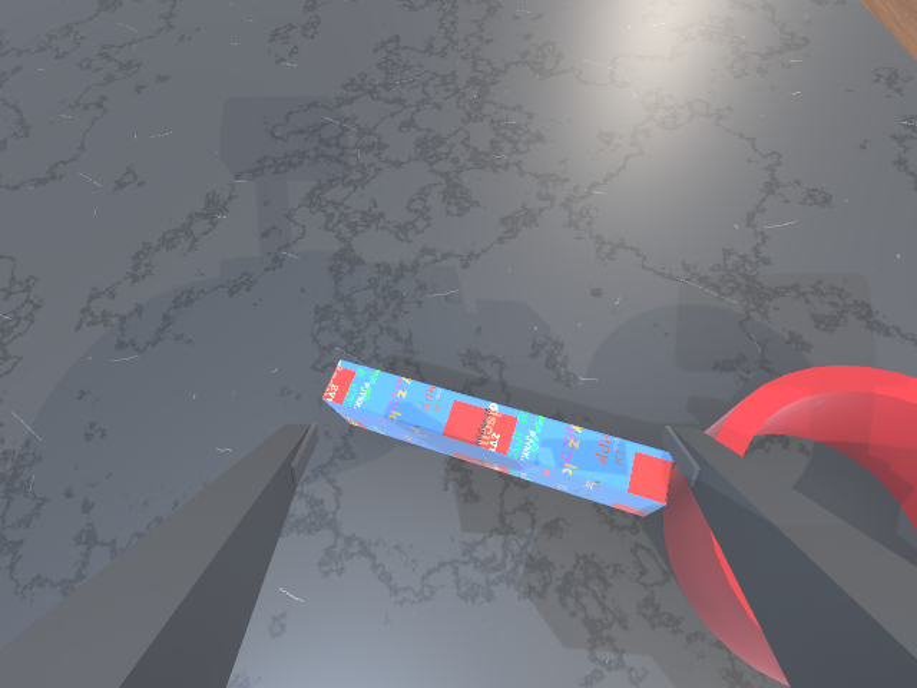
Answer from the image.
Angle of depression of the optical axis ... 63 degrees
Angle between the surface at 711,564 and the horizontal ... 90 degrees
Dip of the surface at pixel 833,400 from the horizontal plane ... 90 degrees
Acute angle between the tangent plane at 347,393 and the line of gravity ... 90 degrees
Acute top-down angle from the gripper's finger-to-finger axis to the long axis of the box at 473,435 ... 19 degrees
